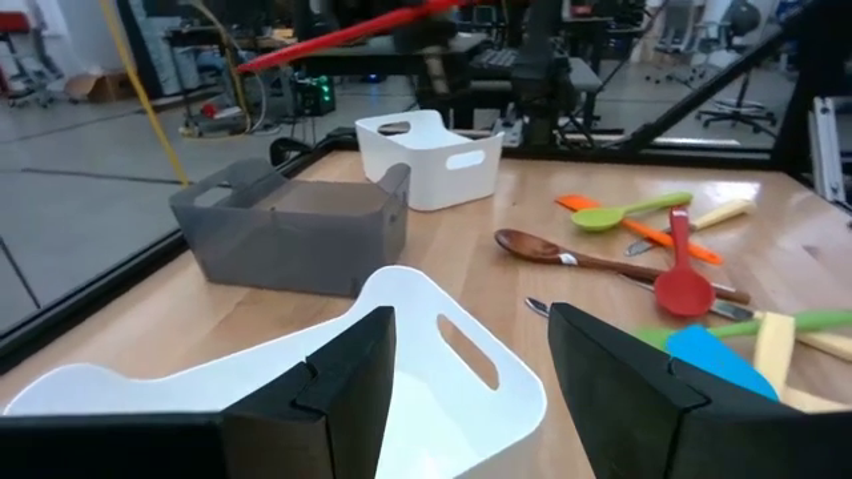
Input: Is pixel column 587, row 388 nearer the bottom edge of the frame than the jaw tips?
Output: Yes.
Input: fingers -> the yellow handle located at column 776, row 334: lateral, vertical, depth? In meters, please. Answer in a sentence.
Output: The fingertips need to go 0.214 m to the right, 0.094 m down and 0.144 m forward.
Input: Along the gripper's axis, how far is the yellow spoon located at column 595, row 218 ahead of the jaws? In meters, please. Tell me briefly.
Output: Close to 0.359 m.
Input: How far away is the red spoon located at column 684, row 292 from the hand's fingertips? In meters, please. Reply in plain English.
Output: About 0.305 m from the red spoon located at column 684, row 292.
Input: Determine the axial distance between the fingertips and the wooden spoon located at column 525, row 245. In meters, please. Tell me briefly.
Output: About 0.306 m.
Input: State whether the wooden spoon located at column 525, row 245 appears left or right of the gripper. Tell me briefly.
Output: Right, that's it.
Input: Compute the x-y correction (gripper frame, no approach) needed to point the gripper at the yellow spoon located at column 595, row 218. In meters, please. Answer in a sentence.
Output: To center the yellow spoon located at column 595, row 218 on the tool axis, the gripper moves 0.171 m to the right and 0.080 m down.
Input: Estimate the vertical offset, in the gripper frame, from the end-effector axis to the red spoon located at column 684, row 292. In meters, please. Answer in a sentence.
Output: In the gripper's own frame, the vertical correction needed to align with the red spoon located at column 684, row 292 is 0.098 m down.
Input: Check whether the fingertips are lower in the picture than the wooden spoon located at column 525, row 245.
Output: Yes.
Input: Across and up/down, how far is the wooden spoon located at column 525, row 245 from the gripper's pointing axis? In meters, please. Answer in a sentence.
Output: To line the gripper up with the wooden spoon located at column 525, row 245 in its own frame, it should move 0.084 m to the right and 0.092 m down.
